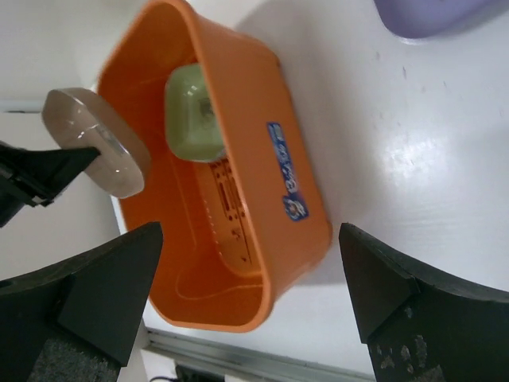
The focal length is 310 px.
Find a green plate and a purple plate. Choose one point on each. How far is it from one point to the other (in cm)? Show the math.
Green plate: pixel (193, 134), depth ≈ 51.1 cm
Purple plate: pixel (410, 19), depth ≈ 31.7 cm
Difference in the image plane ≈ 27.8 cm
Depth difference = 51.1 - 31.7 = 19.4 cm
Total distance = √(difference in the image plane² + depth difference²) = √(27.8² + 19.4²) = 33.9 cm
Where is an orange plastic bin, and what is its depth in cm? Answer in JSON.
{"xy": [257, 250], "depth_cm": 29.2}
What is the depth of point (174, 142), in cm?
51.0
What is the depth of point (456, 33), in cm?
29.9
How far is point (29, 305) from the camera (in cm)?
6.5
